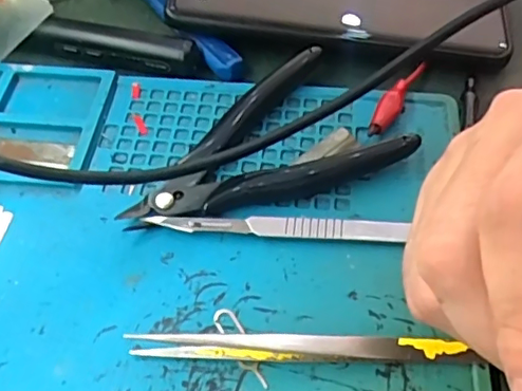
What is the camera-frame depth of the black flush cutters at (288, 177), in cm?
24.6
